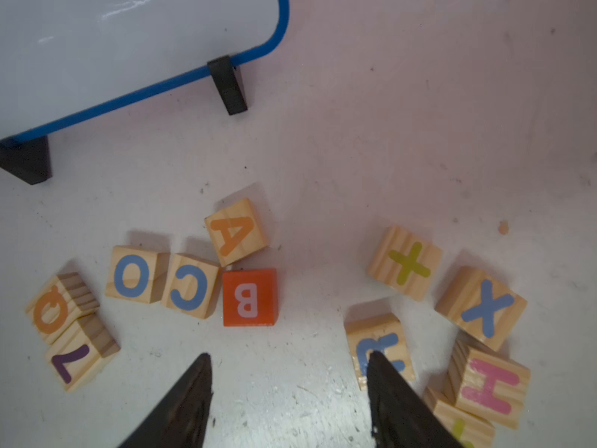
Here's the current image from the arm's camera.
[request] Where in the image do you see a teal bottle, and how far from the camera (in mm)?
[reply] No teal bottle in view, so I can't say.
